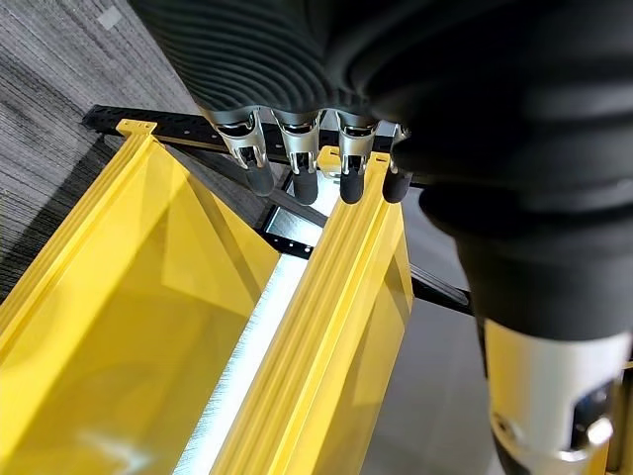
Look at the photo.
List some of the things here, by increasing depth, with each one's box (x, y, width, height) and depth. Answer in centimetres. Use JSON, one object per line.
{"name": "yellow metal shelf", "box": [213, 154, 199, 321], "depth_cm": 24.7}
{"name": "black perforated metal rail", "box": [82, 105, 310, 59], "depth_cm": 45.0}
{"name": "yellow metal shelf", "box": [0, 121, 279, 354], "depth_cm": 48.2}
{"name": "black perforated metal rail", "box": [259, 232, 55, 27], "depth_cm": 95.0}

